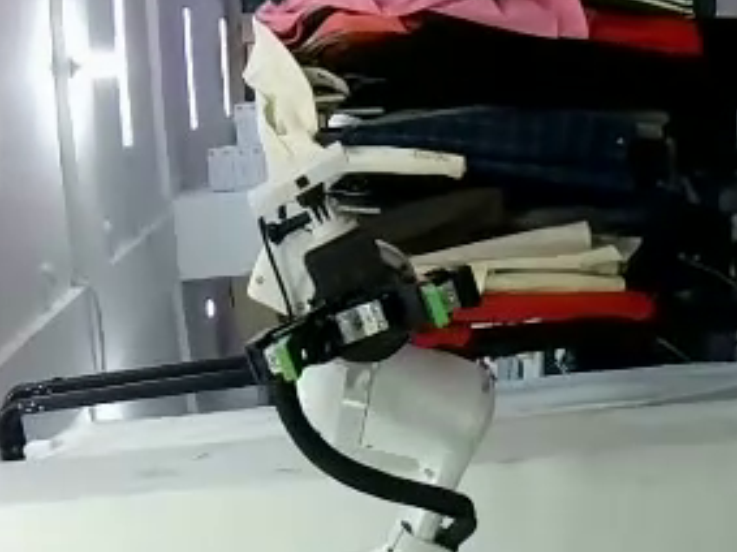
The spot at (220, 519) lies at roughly 5.1 ft from the camera.
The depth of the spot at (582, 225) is 6.4 ft.
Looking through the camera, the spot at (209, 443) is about 5.9 ft away.
